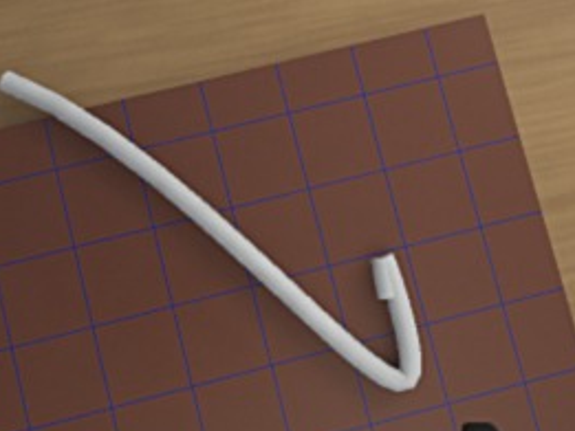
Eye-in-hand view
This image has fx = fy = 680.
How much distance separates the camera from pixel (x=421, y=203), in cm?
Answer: About 19.6 centimeters from the camera.
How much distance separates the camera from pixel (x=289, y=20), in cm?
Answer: About 19.8 centimeters from the camera.
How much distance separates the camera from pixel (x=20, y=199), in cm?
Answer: About 18.4 centimeters from the camera.
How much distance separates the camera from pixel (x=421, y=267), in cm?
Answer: About 19.5 centimeters from the camera.
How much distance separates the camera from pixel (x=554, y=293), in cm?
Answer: About 19.9 centimeters from the camera.
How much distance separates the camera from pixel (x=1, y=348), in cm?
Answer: About 18.1 centimeters from the camera.
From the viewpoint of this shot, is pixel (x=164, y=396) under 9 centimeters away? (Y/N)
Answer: N
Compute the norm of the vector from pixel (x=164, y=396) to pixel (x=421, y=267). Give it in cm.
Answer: The distance is about 8.0 centimeters.
